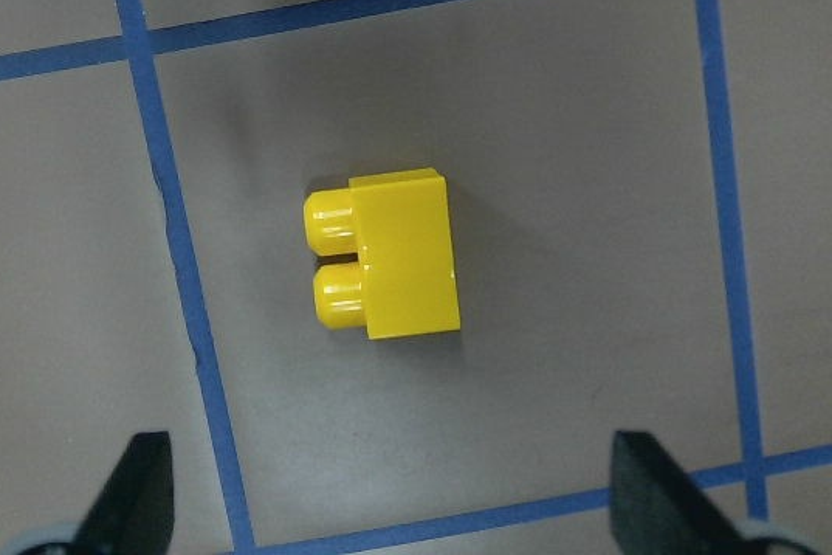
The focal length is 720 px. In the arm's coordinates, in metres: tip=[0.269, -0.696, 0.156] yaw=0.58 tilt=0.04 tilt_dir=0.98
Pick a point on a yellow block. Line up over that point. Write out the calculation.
Yellow block: at (389, 220)
Where the gripper would land: (363, 299)
Gap right in the picture: about 0.010 m
Gap up in the picture: about 0.032 m
Picture right, in the arm's axes = (cos(yaw), sin(yaw)) = (cos(0.58), sin(0.58)) = (0.836, 0.548)
Picture up, in the arm's axes = (-sin(yaw), cos(yaw)) = (-0.548, 0.836)
Move = gap right * picture right + gap up * picture up = 0.010 * (0.836, 0.548) + 0.032 * (-0.548, 0.836) = (-0.009, 0.032) m
Target = tip + move = (0.269, -0.696) + (-0.009, 0.032) = (0.260, -0.664) m
Distance to move = sqrt((-0.009)^2 + 0.032^2) = 0.033 m
Lined up to begin with (within 0.02 m)? 0.033 >= 0.02, so no
